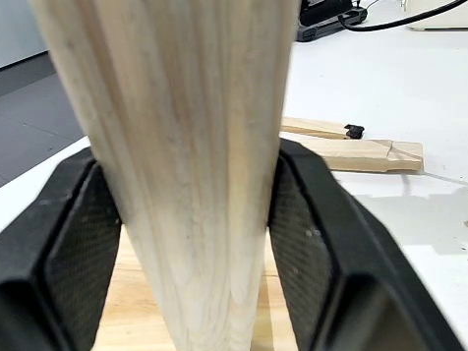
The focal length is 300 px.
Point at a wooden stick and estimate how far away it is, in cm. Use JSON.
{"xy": [351, 155], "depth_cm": 28.2}
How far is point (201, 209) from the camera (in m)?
0.075
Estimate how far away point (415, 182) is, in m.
0.263
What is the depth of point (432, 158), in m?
0.283
